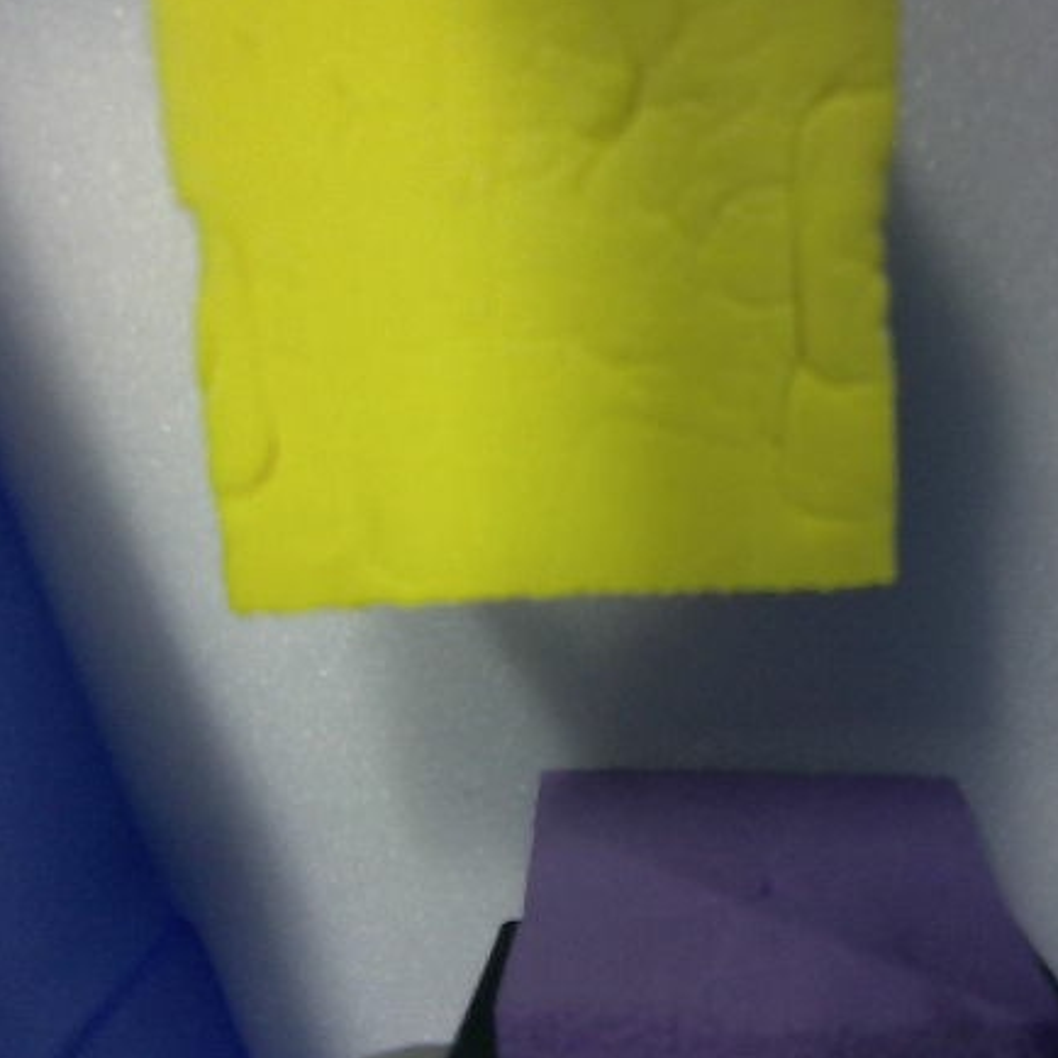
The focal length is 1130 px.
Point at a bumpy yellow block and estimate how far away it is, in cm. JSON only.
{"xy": [549, 291], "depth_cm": 9.2}
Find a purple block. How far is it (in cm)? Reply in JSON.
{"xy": [766, 959], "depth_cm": 11.9}
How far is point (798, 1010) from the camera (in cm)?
11.1
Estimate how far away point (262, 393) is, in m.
0.094
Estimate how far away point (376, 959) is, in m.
0.180
